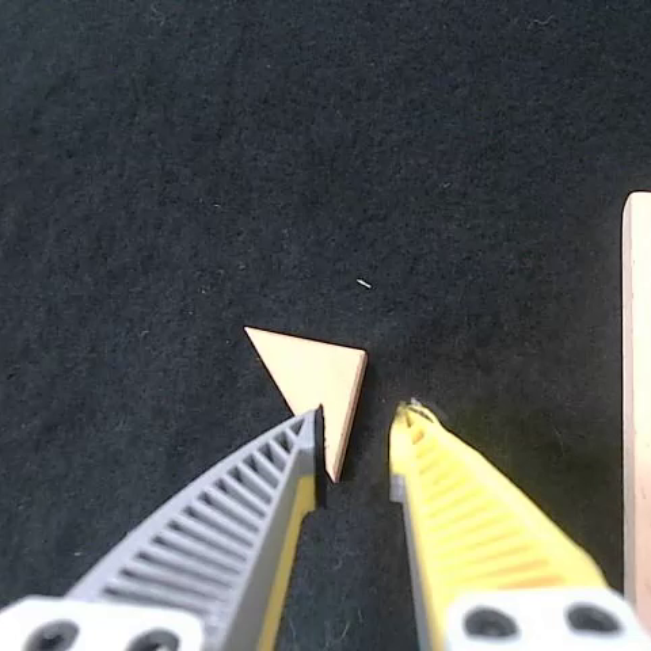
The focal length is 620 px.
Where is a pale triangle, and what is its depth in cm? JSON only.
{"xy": [316, 383], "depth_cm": 16.2}
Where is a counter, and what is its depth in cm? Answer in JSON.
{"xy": [139, 163], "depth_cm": 20.6}
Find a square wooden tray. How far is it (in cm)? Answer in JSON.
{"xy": [644, 406], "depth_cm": 15.1}
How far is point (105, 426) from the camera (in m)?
0.17
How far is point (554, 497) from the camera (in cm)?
15.0
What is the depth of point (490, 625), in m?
0.07
